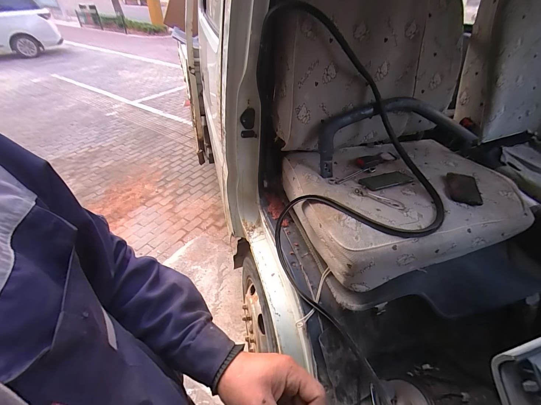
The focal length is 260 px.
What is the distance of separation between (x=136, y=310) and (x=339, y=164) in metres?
0.792

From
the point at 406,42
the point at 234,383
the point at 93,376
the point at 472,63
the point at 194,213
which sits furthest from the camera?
the point at 194,213

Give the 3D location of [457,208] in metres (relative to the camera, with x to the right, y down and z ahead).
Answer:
(0.508, 0.017, 0.695)

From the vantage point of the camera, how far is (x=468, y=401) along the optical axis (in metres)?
0.720

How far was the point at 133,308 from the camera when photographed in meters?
0.346

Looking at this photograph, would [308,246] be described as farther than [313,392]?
Yes

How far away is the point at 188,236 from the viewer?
231.6 cm

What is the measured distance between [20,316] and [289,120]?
2.519ft

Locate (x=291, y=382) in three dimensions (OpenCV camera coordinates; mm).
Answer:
(25, 217, 307)

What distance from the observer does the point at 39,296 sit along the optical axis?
18.2 centimetres

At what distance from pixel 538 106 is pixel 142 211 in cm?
298.2

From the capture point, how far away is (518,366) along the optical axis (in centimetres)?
35.7

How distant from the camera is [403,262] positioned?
621 millimetres

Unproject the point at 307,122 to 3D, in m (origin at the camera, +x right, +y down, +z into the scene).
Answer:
(0.118, -0.251, 0.804)

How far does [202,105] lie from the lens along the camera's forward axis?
2113 mm

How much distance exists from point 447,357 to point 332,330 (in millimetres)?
381

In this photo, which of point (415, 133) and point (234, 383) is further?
point (415, 133)

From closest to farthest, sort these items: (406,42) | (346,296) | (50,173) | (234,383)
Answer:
(50,173)
(234,383)
(346,296)
(406,42)

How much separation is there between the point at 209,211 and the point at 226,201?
4.939 ft

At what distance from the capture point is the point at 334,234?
63.6 centimetres

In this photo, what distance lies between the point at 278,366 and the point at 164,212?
254.6 cm

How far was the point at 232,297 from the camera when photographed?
1740 mm

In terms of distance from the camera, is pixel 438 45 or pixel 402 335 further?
pixel 438 45
